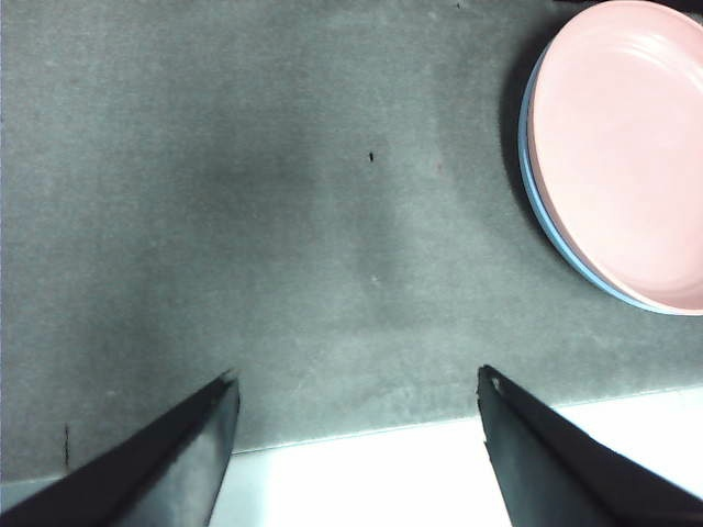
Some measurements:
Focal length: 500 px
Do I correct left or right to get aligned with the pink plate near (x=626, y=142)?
Right, no doubt.
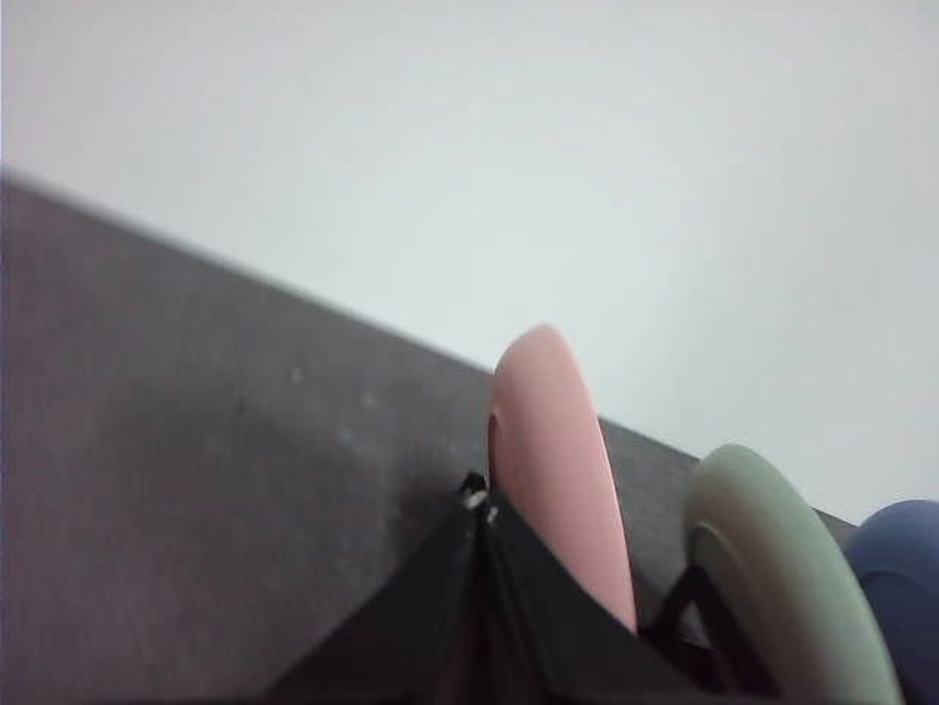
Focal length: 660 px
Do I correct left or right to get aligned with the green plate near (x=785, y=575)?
Right, no doubt.
